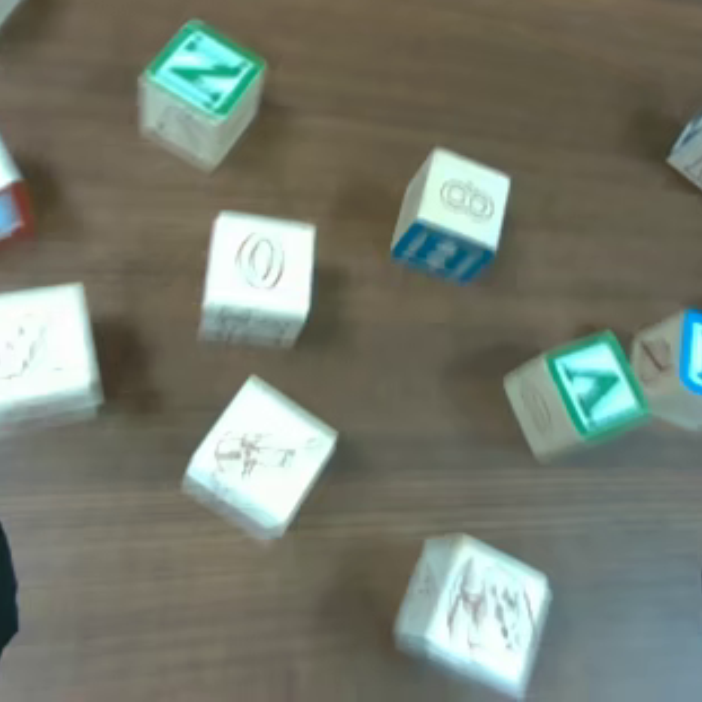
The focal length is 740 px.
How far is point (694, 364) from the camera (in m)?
0.246
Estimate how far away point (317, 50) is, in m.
0.292
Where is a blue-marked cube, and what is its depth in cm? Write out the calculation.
Position in the image: (454, 202)
Opposite edges: (433, 274), (471, 161)
Size in pixels = √((471 - 433)² + (274 - 161)²) = 119 px
Actual size ≈ 4.1 cm
Distance = focal length × actual size / size in pixels = 740 × 4.1 / 119 = 25.5 cm
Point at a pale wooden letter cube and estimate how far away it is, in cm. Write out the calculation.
Position in the image: (265, 452)
Opposite edges: (213, 429), (307, 491)
Size in pixels = √((307 - 213)² + (491 - 429)²) = 113 px
Actual size ≈ 3.0 cm
Distance = focal length × actual size / size in pixels = 740 × 3.0 / 113 = 19.6 cm
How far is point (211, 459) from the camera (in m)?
0.193
